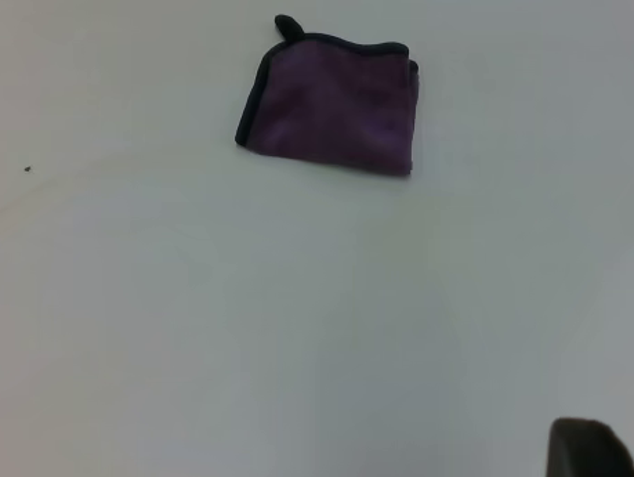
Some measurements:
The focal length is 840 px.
Input: Looking at this photo, what's the depth of the rag at (330, 108)?
Output: Approximately 592 mm
Input: In three-dimensional space, how far apart are the rag at (330, 108) and pixel (62, 93)?
Output: Approximately 194 mm
Input: How far back from the lens is pixel (10, 120)?
Output: Approximately 599 mm
Input: camera to pixel (426, 197) distance pls
Output: Approximately 580 mm
Input: What's the spatial distance between pixel (102, 151) and pixel (426, 197)?
Output: Approximately 226 mm
Input: Find which of pixel (109, 75) and pixel (108, 380) lies farther from the camera.
Output: Pixel (109, 75)
Input: Taking depth into account, what's the distance between pixel (108, 380) and pixel (109, 75)?
Output: Approximately 241 mm
